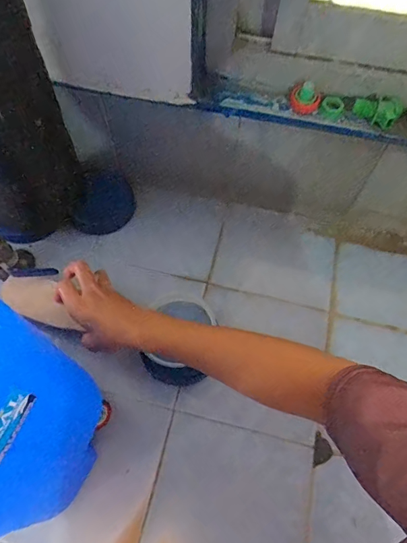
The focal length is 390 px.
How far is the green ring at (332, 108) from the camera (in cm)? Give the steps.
Edge pixels: (320, 107), (344, 107)
True size ≈ 3.2 cm
Apparent size = 344 - 320 = 24 px
Depth = focal length × true size / apparent size = 390 × 3.2 / 24 = 52.0 cm
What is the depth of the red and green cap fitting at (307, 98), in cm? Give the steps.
Edge pixels: (305, 81), (305, 115)
True size ≈ 4.5 cm
Apparent size = 115 - 81 = 34 px
Depth = focal length × true size / apparent size = 390 × 4.5 / 34 = 51.6 cm
